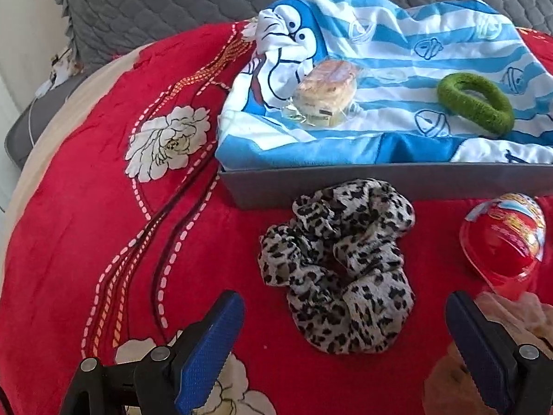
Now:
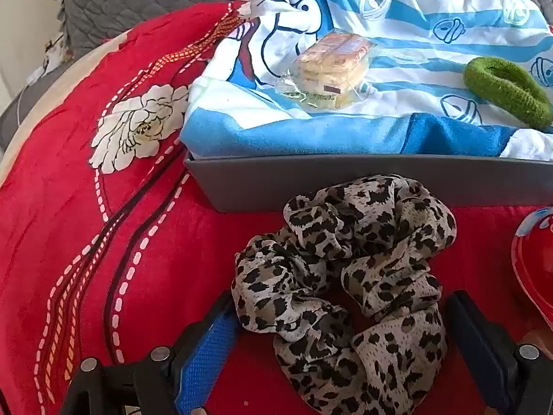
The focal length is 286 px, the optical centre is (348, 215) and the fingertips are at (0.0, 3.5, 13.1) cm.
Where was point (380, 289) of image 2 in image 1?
[358, 256]
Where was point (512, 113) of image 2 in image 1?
[475, 122]
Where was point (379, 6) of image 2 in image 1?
[366, 31]
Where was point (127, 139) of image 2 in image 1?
[159, 153]
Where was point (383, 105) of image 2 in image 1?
[367, 122]
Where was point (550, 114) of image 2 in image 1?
[510, 121]
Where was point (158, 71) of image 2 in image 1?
[178, 93]
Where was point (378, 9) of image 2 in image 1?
[365, 34]
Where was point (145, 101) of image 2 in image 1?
[170, 120]
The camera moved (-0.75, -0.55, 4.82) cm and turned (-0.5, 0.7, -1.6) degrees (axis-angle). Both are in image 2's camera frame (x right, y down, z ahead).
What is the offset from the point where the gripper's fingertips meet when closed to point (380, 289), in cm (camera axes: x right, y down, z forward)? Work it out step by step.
Same point in image 1: (358, 256)
Lens distortion: small
Without the rotation = (358, 256) rotated by (0.5, -0.7, 1.6) degrees = (353, 254)
Parallax in y = 254 - 289 = -35 px
Pixels from centre = 254 - 215 = 39 px
Depth = (focal length · move down - pixels from centre · move ahead) / parallax = (286 · (-0.55) - 39 · 4.82) / (-35) = (-157.3 - 187.98) / (-35) = -345.28 / (-35) = 9.9 cm
Right of the camera = (x - centre x) · depth / focal length = (380 - 348) · 9.9 / 286 = 1.1 cm
Down from the camera = (y - centre y) · depth / focal length = (289 - 215) · 9.9 / 286 = 2.6 cm
From the fingertips = (right, down, depth) - fingertips = (1.1, 2.6, 9.9) - (0.0, 3.5, 13.1) = (1.1, -0.9, -3.2) cm
Between the fingers? maybe
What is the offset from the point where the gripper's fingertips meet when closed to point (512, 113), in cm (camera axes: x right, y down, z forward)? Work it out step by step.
Same point in image 1: (475, 122)
Lens distortion: too large to triangulate
Depth ≈ 16.6 cm
Right of the camera ≈ 11.4 cm
Down from the camera ≈ -7.1 cm
From the fingertips = (right, down, depth) - fingertips = (11.4, -7.1, 16.6) - (0.0, 3.5, 13.1) = (11.4, -10.6, 3.5) cm
Between the fingers? no
